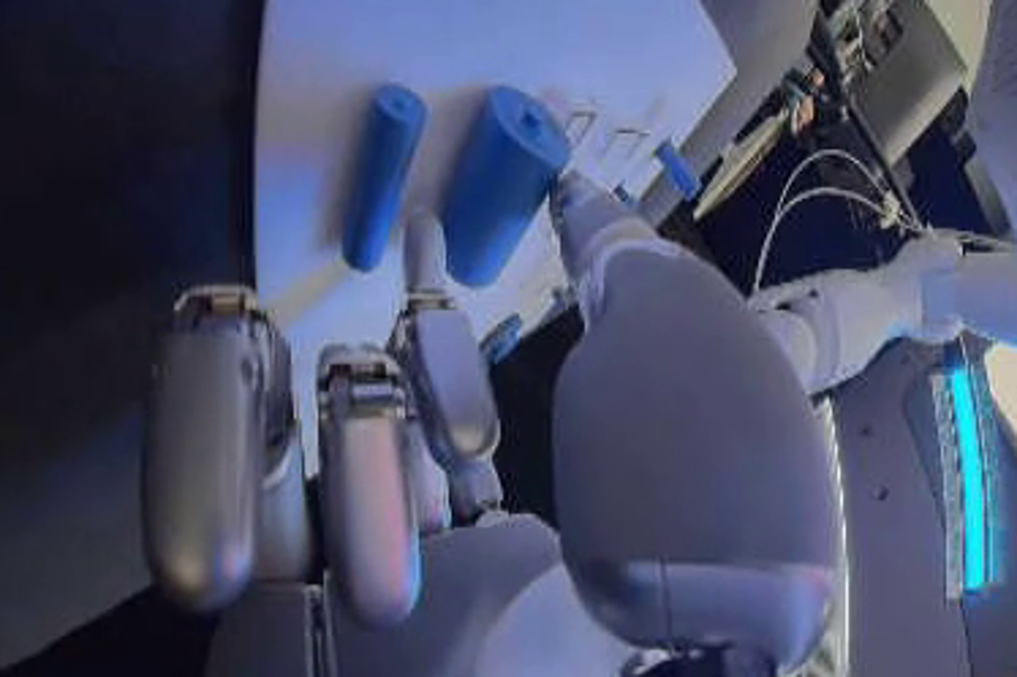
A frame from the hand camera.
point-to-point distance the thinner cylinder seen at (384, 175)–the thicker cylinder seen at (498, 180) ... 4.5 cm.
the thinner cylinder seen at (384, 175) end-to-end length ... 4.7 cm.
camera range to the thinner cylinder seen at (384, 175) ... 9.1 cm.
